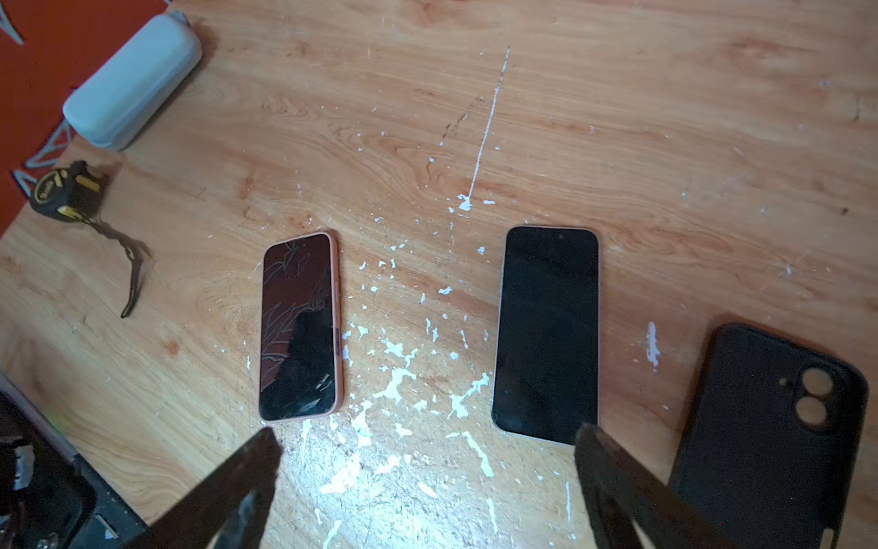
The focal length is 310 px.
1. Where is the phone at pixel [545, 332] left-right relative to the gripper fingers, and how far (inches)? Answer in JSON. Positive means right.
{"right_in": 3.3}
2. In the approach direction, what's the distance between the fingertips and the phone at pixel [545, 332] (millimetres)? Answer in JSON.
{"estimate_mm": 122}
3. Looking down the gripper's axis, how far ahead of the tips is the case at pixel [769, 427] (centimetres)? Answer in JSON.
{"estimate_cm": 6.8}
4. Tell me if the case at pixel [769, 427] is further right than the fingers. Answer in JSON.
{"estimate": true}
